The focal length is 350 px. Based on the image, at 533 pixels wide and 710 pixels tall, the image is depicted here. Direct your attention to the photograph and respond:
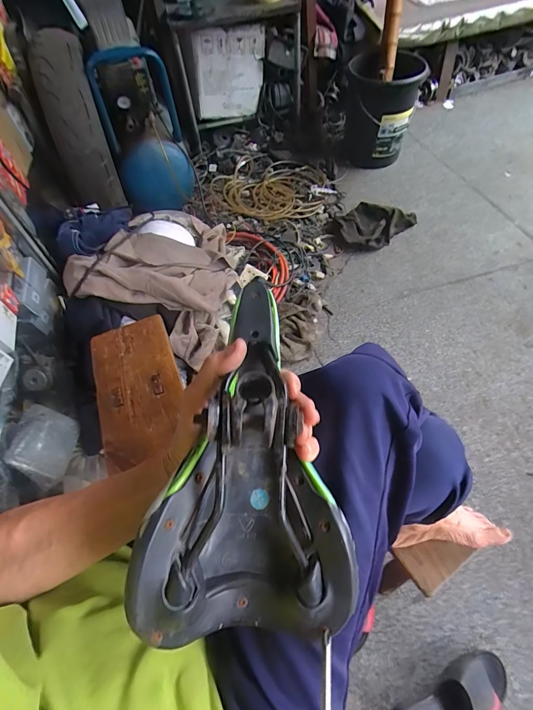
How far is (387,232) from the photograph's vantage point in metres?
1.379

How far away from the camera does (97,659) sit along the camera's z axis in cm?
25.0

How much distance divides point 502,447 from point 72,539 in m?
1.007

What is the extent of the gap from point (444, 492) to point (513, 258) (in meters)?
1.351

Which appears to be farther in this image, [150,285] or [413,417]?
[150,285]

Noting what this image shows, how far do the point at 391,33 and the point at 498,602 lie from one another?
223.7 centimetres

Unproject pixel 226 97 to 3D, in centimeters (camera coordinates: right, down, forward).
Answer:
(-19.7, -126.2, 171.7)

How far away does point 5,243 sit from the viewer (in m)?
0.783

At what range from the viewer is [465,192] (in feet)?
5.297

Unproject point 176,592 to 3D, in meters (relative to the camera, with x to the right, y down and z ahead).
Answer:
(-0.055, 0.145, 0.214)

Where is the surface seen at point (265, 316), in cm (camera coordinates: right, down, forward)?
(-0.1, -3.1, 28.7)

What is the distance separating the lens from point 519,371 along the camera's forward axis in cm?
104.2

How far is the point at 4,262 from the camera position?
78.0 cm

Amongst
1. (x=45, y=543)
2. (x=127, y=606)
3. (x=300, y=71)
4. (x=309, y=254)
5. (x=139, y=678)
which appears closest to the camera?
(x=127, y=606)

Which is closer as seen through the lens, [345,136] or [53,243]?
[53,243]

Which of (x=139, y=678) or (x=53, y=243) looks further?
(x=53, y=243)

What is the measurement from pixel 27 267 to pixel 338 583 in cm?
102.2

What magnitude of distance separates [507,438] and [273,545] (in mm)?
941

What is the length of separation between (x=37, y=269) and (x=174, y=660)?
96.3 centimetres

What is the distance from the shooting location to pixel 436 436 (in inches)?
12.84

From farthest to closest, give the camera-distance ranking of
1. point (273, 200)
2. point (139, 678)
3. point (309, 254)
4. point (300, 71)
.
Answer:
point (300, 71), point (273, 200), point (309, 254), point (139, 678)

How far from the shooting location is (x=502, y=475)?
87.8cm

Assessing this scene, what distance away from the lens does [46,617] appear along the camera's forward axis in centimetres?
25.7
